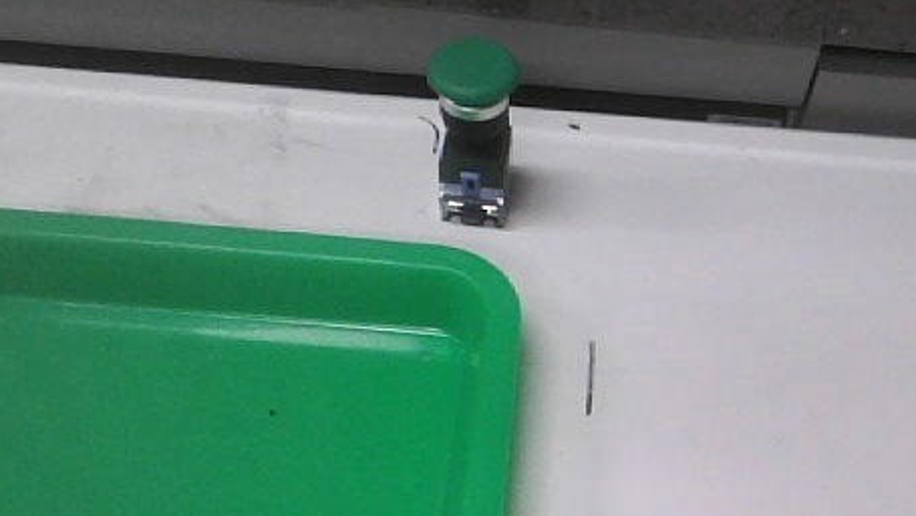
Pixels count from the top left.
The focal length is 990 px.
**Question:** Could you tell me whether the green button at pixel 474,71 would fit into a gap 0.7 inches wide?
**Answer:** No

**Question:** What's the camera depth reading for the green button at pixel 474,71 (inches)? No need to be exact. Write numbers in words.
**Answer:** Sixteen inches

